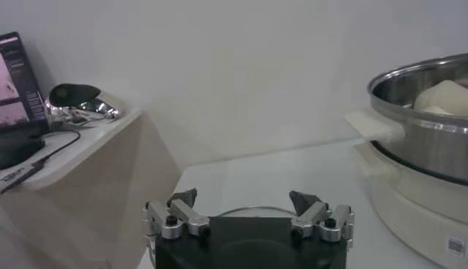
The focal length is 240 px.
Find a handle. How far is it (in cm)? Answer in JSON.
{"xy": [377, 128], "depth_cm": 29.7}
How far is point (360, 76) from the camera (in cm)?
58.2
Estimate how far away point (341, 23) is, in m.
0.537
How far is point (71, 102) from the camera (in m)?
0.594
